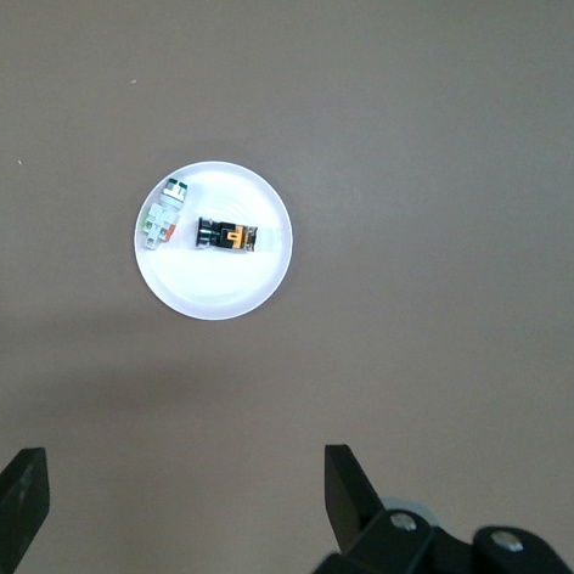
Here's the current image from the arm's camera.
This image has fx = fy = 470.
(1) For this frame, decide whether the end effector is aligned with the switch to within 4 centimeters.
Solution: No.
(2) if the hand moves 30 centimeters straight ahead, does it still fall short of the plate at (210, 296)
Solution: Yes.
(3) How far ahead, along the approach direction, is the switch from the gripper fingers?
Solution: Roughly 37.5 centimeters.
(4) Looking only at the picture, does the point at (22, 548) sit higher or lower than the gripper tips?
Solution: The point at (22, 548) is lower in the picture.
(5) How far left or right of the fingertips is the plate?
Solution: From here, 0.8 centimeters right.
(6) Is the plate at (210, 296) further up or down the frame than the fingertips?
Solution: In the frame, the plate at (210, 296) appears further up.
